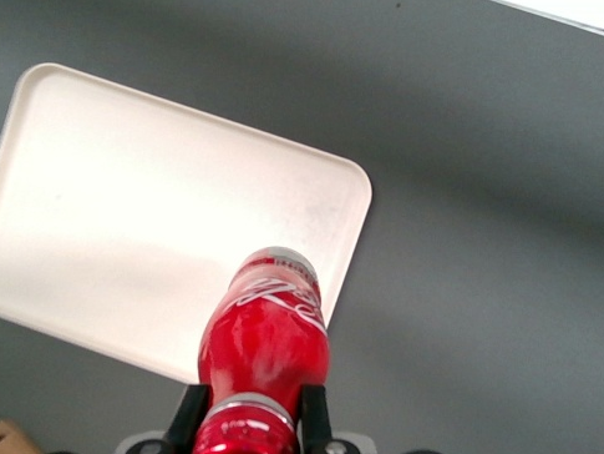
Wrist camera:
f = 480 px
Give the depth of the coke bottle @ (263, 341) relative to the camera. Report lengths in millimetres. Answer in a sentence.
Along the camera's viewing axis, the coke bottle @ (263, 341) is 153 millimeters out.
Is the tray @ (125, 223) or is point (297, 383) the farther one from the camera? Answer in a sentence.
Comparing how far the tray @ (125, 223) and point (297, 383) are from the camera, the farther is the tray @ (125, 223).
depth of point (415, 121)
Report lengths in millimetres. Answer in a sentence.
Point (415, 121) has a depth from the camera of 497 millimeters.
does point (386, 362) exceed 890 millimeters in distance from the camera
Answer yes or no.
No
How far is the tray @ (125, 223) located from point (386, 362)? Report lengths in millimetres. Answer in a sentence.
The Euclidean distance from the tray @ (125, 223) to point (386, 362) measures 307 millimeters.
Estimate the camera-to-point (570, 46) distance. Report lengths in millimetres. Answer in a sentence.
The distance from the camera to point (570, 46) is 500 millimeters.
